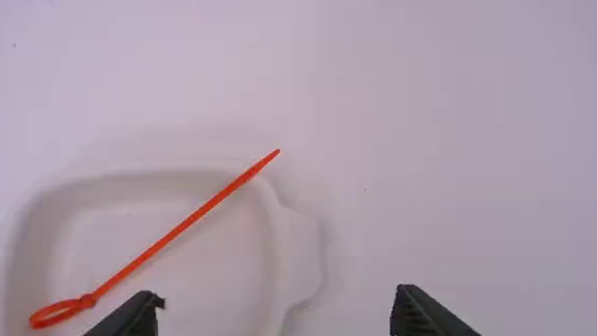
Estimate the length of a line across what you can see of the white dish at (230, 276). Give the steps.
True size ≈ 21.1 cm
Edges: (9, 278), (320, 278)
Size in pixels = 320 - 9 = 311 px
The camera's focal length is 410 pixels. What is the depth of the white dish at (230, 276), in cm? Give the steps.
Depth = focal length · true size / size in pixels = 410 · 21.1 / 311 = 27.8 cm
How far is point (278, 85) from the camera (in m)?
0.364
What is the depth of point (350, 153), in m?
0.335
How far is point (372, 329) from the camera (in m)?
0.281
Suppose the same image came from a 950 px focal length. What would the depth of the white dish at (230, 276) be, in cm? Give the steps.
Depth = focal length · true size / size in pixels = 950 · 21.1 / 311 = 64.5 cm
